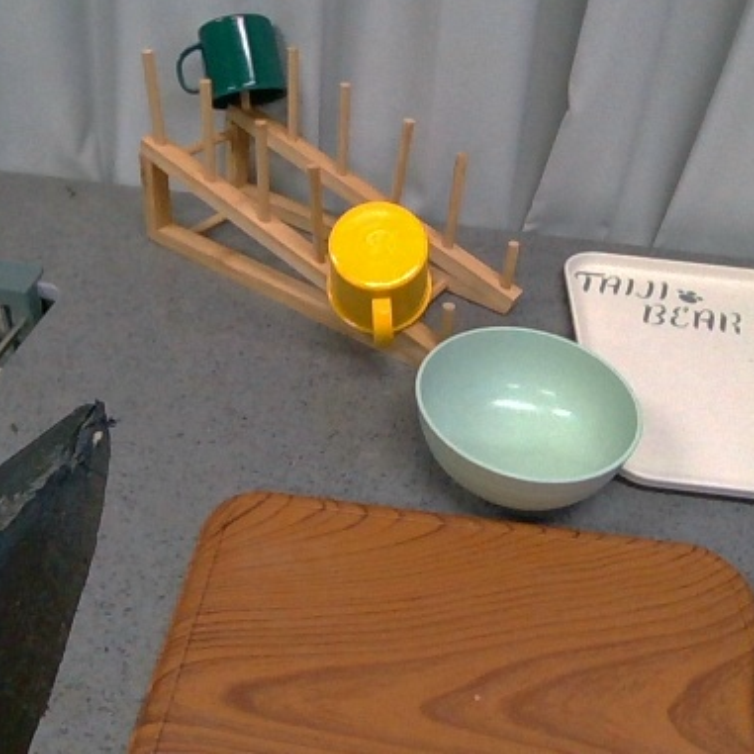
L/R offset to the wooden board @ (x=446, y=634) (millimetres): right 35
